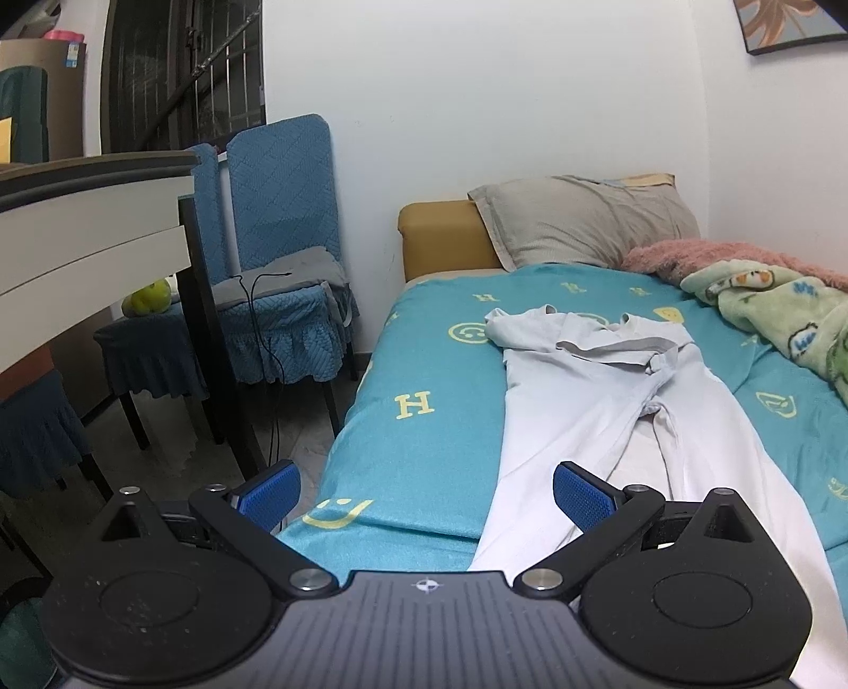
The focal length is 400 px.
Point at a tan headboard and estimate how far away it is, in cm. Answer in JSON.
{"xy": [443, 235], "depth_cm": 104.9}
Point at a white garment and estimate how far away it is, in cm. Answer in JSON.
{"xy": [575, 407], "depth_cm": 38.8}
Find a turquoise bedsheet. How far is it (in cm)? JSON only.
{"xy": [411, 475], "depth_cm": 34.4}
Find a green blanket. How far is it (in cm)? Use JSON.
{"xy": [752, 300], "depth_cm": 54.5}
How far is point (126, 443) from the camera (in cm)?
106.3
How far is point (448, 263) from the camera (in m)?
1.063
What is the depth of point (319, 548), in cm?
28.5
